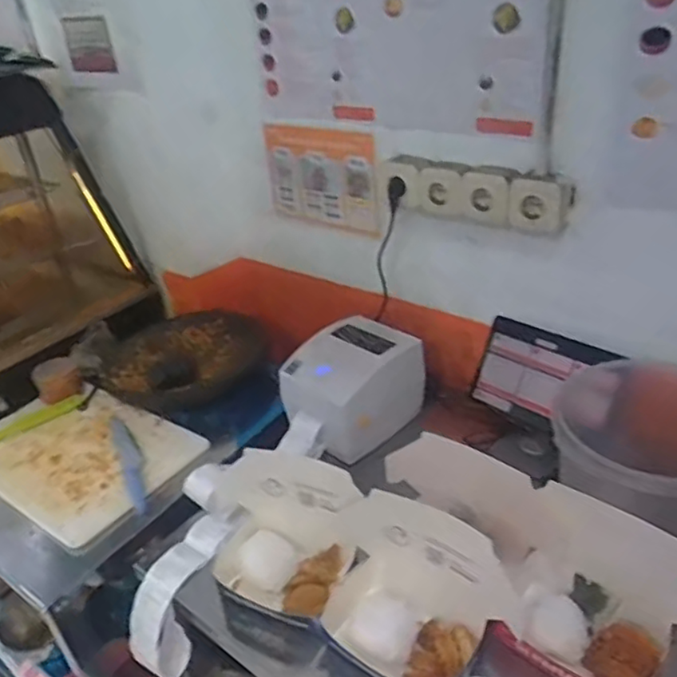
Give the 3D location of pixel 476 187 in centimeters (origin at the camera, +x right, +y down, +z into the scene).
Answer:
(21.2, -23.3, 97.9)

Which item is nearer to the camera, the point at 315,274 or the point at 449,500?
the point at 449,500

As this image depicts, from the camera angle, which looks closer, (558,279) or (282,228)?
(558,279)

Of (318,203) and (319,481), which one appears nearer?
(319,481)

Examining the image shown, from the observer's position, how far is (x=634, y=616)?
0.779m

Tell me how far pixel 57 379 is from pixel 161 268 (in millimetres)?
363

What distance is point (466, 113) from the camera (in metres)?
1.051

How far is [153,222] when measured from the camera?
1.498 m

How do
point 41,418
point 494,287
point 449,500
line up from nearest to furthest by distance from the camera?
point 449,500 → point 494,287 → point 41,418

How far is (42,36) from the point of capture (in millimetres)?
1423

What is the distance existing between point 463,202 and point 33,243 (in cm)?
91.2

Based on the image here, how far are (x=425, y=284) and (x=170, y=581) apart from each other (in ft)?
2.211

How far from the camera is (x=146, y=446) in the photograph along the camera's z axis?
3.922 feet

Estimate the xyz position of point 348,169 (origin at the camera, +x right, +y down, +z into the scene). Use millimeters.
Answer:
(19, -322, 1209)

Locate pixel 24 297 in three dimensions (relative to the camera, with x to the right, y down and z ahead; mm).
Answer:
(-663, -87, 1337)

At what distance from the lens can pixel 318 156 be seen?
4.094ft

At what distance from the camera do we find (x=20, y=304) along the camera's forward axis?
4.370ft

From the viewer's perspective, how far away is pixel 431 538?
79.7cm

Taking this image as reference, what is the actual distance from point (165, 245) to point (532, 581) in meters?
1.085

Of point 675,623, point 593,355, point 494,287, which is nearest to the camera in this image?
point 675,623

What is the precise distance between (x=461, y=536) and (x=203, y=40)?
3.428ft

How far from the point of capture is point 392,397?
1.090 metres

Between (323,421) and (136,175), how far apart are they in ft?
2.498
